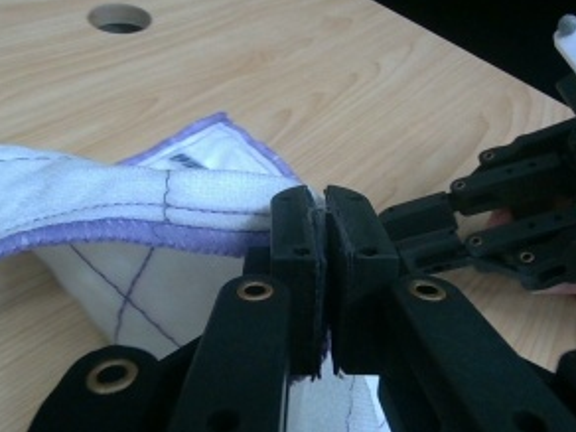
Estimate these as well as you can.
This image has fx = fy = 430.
(1) So how far away from us is point x=411, y=304 in this picture? A rough figure will do.
Solution: 69mm.
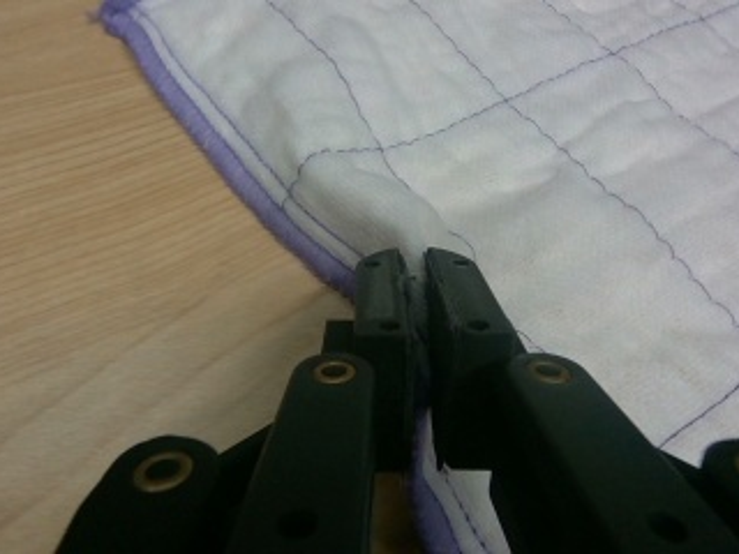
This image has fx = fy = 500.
(2) So how far away from us is point x=518, y=215 in this picture? A rough figure will do.
Solution: 121mm.
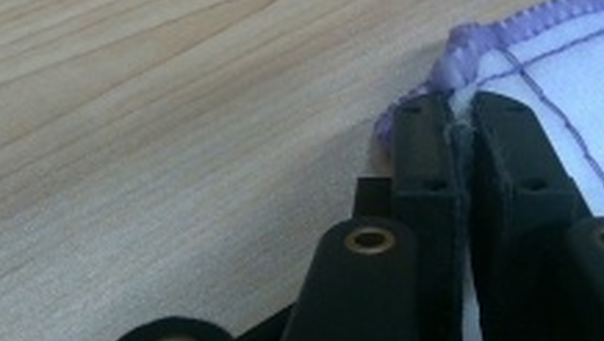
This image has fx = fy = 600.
(3) So how far away from us is point x=303, y=170 in this picture? A rough figure will do.
Solution: 111mm.
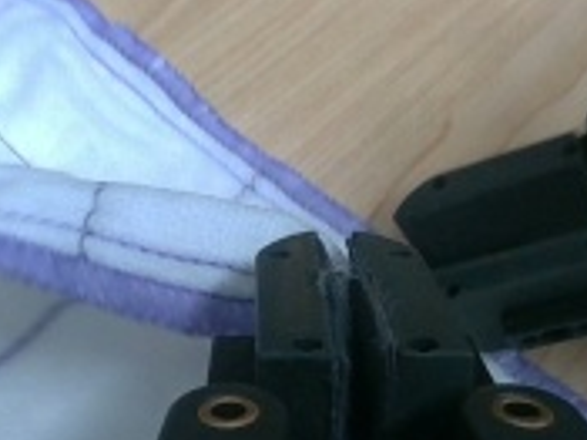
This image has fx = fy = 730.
(4) So how far away from us is point x=58, y=361 in this picture? A rough figure will do.
Solution: 128mm.
